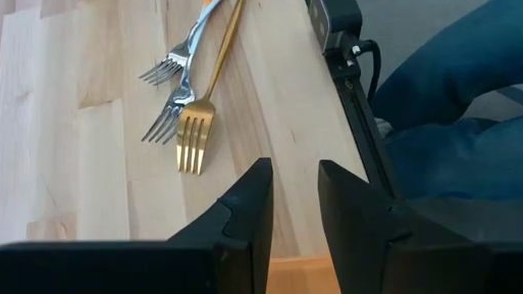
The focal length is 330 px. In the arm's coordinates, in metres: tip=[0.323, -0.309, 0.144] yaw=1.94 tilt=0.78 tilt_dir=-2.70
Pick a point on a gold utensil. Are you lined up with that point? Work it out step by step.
Gold utensil: pixel (196, 118)
Spot straight below the gripper: (296, 224)
Offset right in the picture ≈ -0.075 m
Offset up in the picture ≈ 0.078 m
Picture right, in the arm's axes = (cos(yaw), sin(yaw)) = (cos(1.94), sin(1.94)) = (-0.361, 0.933)
Picture up, in the arm's axes = (-sin(yaw), cos(yaw)) = (-0.933, -0.361)
Move = offset right × picture right + offset up × picture up = -0.075 × (-0.361, 0.933) + 0.078 × (-0.933, -0.361) = (-0.046, -0.098) m
New position = tip + move = (0.323, -0.309) + (-0.046, -0.098) = (0.277, -0.407) m
Distance to move = √((-0.046)² + (-0.098)²) = 0.108 m
Lined up (within 0.02 m)? 0.108 ≥ 0.02, so no
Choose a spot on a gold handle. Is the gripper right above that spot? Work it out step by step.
Gold handle: pixel (232, 27)
Spot straight below the gripper: (296, 224)
Offset right in the picture ≈ -0.051 m
Offset up in the picture ≈ 0.175 m
Picture right, in the arm's axes = (cos(yaw), sin(yaw)) = (cos(1.94), sin(1.94)) = (-0.361, 0.933)
Picture up, in the arm's axes = (-sin(yaw), cos(yaw)) = (-0.933, -0.361)
Move = offset right × picture right + offset up × picture up = -0.051 × (-0.361, 0.933) + 0.175 × (-0.933, -0.361) = (-0.145, -0.111) m
New position = tip + move = (0.323, -0.309) + (-0.145, -0.111) = (0.178, -0.420) m
Distance to move = √((-0.145)² + (-0.111)²) = 0.183 m
Lined up (within 0.02 m)? 0.183 ≥ 0.02, so no
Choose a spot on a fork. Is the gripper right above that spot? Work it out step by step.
Fork: pixel (175, 59)
Spot straight below the gripper: (296, 224)
Offset right in the picture ≈ -0.105 m
Offset up in the picture ≈ 0.147 m
Picture right, in the arm's axes = (cos(yaw), sin(yaw)) = (cos(1.94), sin(1.94)) = (-0.361, 0.933)
Picture up, in the arm's axes = (-sin(yaw), cos(yaw)) = (-0.933, -0.361)
Move = offset right × picture right + offset up × picture up = -0.105 × (-0.361, 0.933) + 0.147 × (-0.933, -0.361) = (-0.099, -0.151) m
New position = tip + move = (0.323, -0.309) + (-0.099, -0.151) = (0.224, -0.460) m
Distance to move = √((-0.099)² + (-0.151)²) = 0.181 m
Lined up (within 0.02 m)? 0.181 ≥ 0.02, so no
